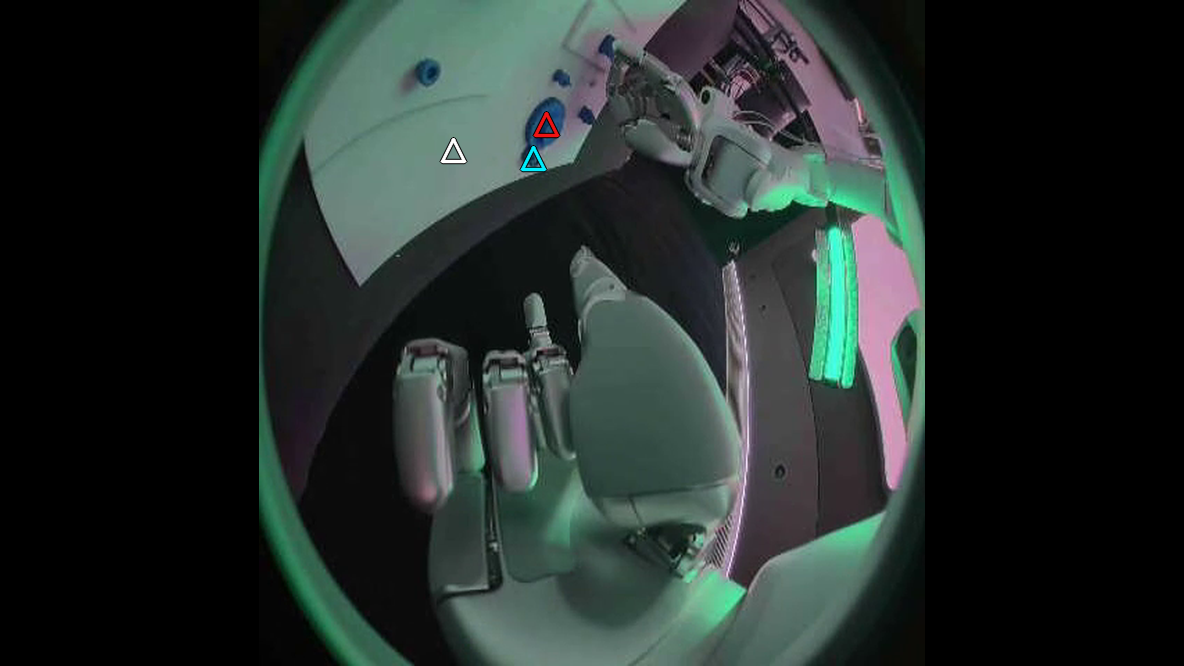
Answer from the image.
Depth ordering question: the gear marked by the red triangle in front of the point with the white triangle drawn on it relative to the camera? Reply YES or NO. NO
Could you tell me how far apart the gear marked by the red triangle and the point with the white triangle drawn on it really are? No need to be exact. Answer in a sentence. distance from the gear marked by the red triangle to the point with the white triangle drawn on it is roughly 11 cm
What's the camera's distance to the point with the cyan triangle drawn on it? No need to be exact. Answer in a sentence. Seen from the camera, the point with the cyan triangle drawn on it lies at a depth of 21 cm.
